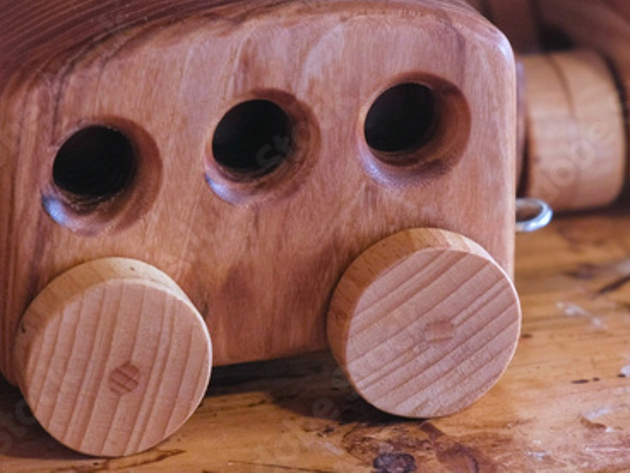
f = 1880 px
**Give an estimate of the overall length of the wooden cylinder piece at (572, 131). Answer in a sentence.**
The true length of the wooden cylinder piece at (572, 131), not its pixel size, is 0.037m.

**Report the depth value at the wooden cylinder piece at (572, 131). Answer in a sentence.**
The distance between the lens and the wooden cylinder piece at (572, 131) is 0.448m.

**How much is the width of the wooden cylinder piece at (572, 131)? Answer in a sentence.**
In reality, the wooden cylinder piece at (572, 131) is 0.023m wide.

